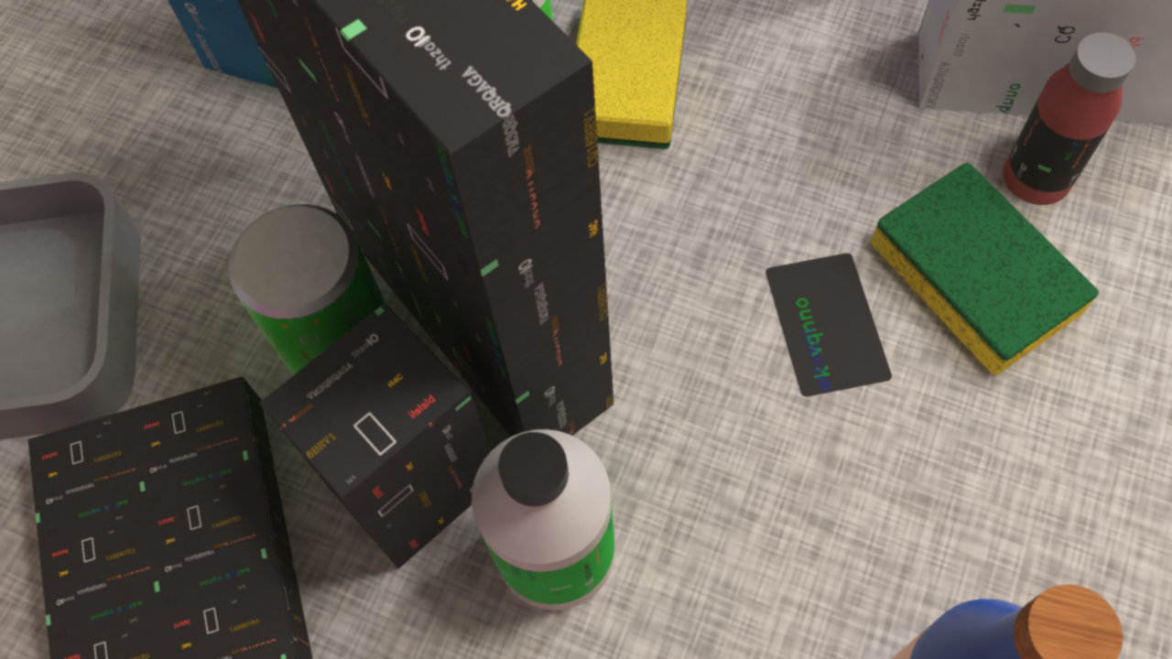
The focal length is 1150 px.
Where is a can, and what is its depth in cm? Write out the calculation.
Location: (302, 280)
Opposite edges: (250, 314), (357, 239)
Size in the image = sqrt((357 - 250)**2 + (314 - 239)**2) = 131 px
Real size ~ 6.4 cm
Depth = focal length * real size / size in the image = 1150 * 6.4 / 131 = 56.2 cm
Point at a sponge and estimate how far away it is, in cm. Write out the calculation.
Location: (982, 267)
Opposite edges: (916, 194), (1049, 337)
Size in the image = sqrt((1049 - 916)**2 + (337 - 194)**2) = 195 px
Real size ~ 11.3 cm
Depth = focal length * real size / size in the image = 1150 * 11.3 / 195 = 66.6 cm
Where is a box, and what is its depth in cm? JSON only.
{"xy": [463, 182], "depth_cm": 38.7}
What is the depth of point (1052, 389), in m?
0.657
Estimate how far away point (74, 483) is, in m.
0.623
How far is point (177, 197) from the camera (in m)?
0.740
